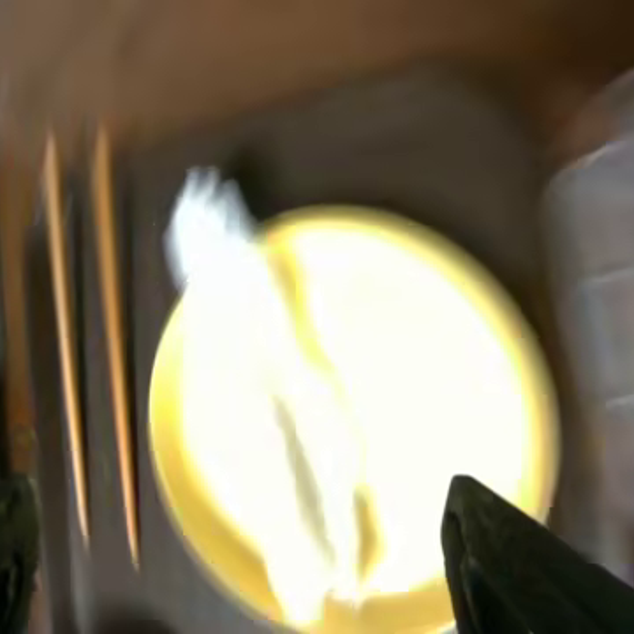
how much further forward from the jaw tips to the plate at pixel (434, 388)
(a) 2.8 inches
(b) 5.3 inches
b
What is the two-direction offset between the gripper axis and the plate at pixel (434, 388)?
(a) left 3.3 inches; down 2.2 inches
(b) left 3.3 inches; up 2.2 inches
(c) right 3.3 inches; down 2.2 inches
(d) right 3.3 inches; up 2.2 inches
c
